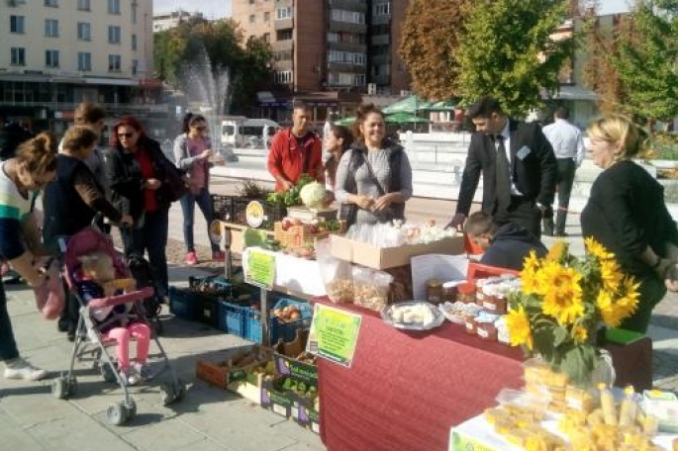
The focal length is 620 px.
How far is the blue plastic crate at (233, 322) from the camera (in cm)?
527.3
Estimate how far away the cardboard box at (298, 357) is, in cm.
393.2
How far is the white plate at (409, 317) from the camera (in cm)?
286.5
